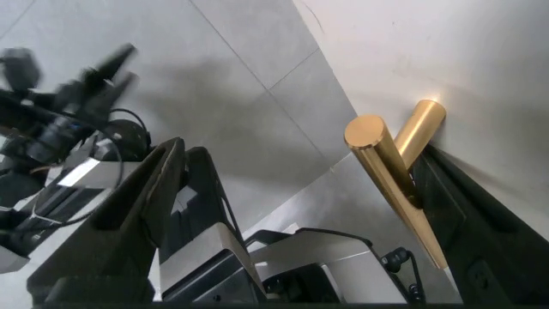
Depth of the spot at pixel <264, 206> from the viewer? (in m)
The depth is 0.976 meters.
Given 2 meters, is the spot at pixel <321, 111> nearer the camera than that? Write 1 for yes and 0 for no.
1
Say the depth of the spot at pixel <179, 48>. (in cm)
The spot at pixel <179, 48> sits about 54.0 centimeters away.
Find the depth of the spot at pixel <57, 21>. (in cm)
Roughly 46.1 centimeters from the viewpoint.
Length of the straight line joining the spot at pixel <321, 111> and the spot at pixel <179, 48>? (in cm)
roughly 38.6 centimeters
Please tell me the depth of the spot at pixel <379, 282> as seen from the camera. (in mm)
Somewhere near 504 millimeters.
